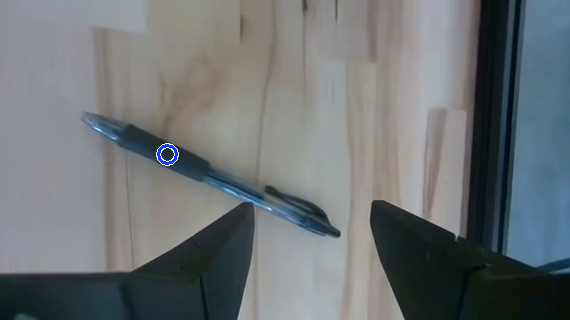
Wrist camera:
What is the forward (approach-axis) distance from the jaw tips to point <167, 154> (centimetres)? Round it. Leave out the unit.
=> 3
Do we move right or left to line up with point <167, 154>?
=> left
